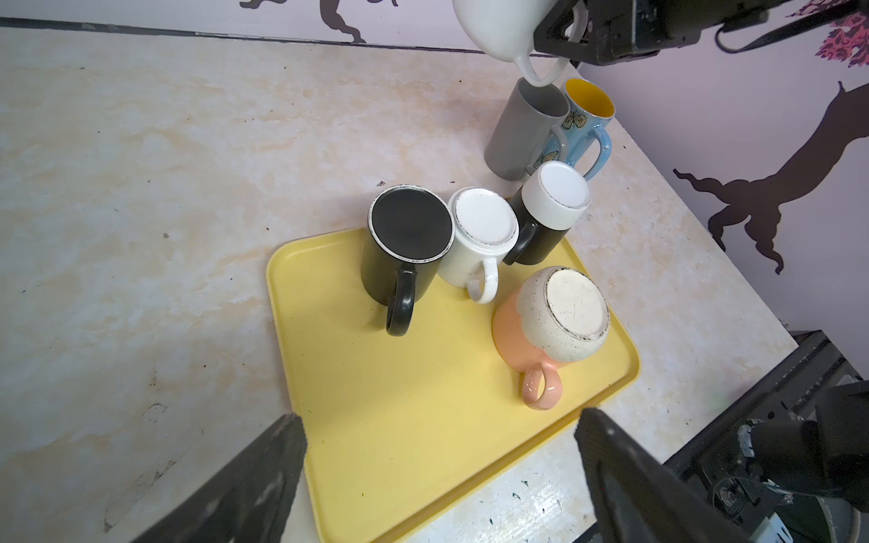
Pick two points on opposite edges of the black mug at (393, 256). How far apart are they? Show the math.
Real span ≈ 11.8 cm
Edge pixels: (373, 298), (428, 190)
Span in the image = √((428 - 373)² + (298 - 190)²) = 121 px
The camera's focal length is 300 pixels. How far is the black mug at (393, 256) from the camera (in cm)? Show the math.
Distance from the camera = focal length · real span / span in the image = 300 · 11.8 / 121 = 29.3 cm
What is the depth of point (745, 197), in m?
0.568
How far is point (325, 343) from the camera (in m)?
0.295
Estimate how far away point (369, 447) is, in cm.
26.6
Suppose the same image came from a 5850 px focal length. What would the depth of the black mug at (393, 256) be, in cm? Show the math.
Distance from the camera = focal length · real span / span in the image = 5850 · 11.8 / 121 = 570.5 cm
